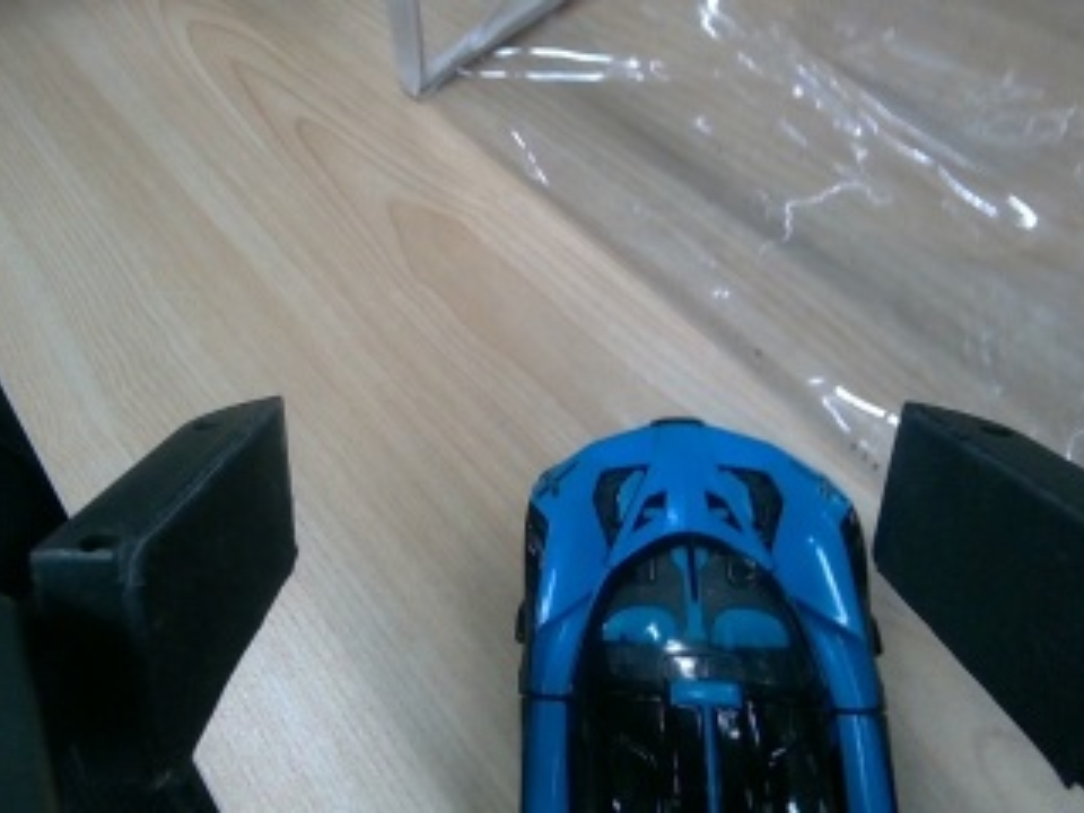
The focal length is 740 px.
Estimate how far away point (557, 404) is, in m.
0.193
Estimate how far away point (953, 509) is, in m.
0.083
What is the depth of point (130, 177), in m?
0.259
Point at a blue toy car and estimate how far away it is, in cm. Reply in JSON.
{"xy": [702, 706], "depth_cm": 12.3}
